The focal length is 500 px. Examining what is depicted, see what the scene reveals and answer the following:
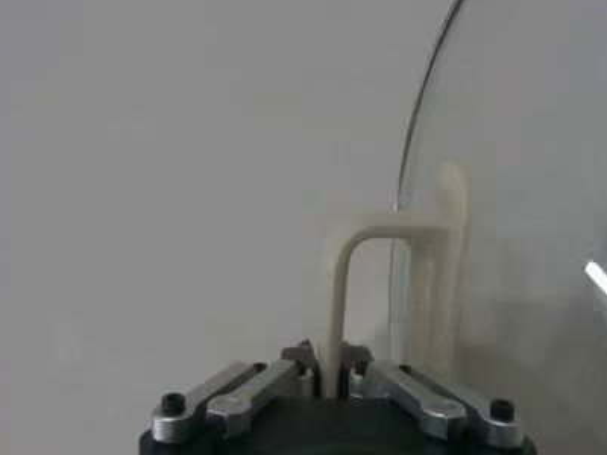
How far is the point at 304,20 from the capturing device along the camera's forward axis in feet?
1.268

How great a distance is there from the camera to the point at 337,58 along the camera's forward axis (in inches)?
15.04

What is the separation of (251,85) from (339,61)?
72 mm

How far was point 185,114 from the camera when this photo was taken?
0.410 meters

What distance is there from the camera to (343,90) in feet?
1.253

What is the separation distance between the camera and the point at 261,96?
0.396 meters

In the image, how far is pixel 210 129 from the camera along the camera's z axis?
0.406 m

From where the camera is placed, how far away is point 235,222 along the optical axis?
40.5cm

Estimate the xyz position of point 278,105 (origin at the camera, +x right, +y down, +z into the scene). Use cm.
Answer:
(-2.0, -9.6, 39.3)

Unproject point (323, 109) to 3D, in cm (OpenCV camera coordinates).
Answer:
(1.6, -9.1, 38.6)

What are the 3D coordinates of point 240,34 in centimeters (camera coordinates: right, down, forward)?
(-5.0, -15.4, 39.8)

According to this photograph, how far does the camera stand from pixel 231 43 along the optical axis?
0.400 m

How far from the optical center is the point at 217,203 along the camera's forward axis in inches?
16.06
